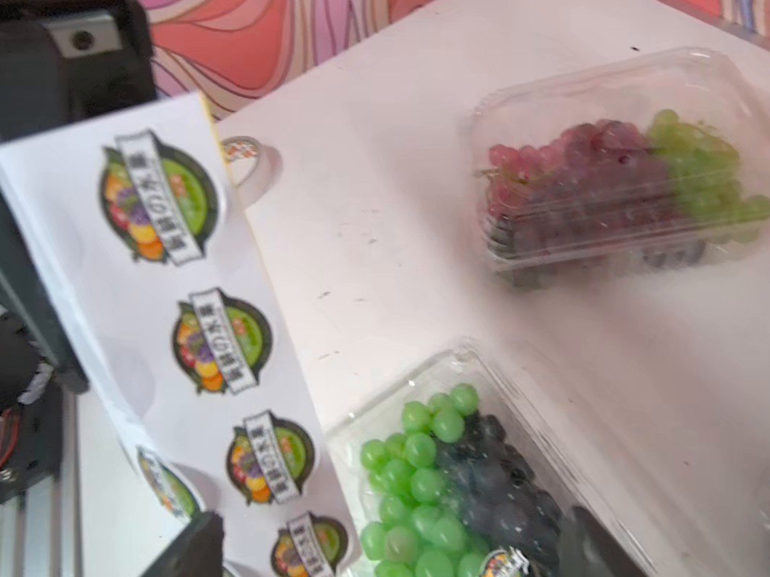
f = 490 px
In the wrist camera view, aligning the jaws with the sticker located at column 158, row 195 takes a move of 4 centimetres to the left and 6 centimetres up.
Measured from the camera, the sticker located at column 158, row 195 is 8 centimetres away.
